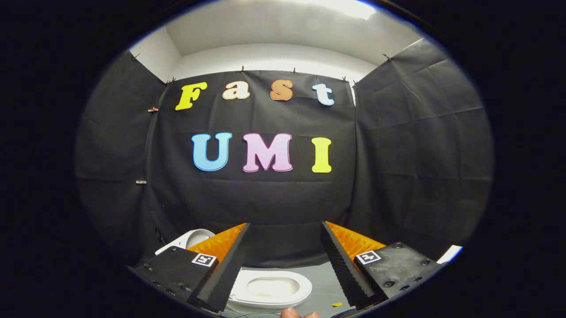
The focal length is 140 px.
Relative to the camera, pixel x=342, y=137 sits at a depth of 109.5cm.
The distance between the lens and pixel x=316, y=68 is 112.7cm.
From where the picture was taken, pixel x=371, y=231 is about 79.1cm away.
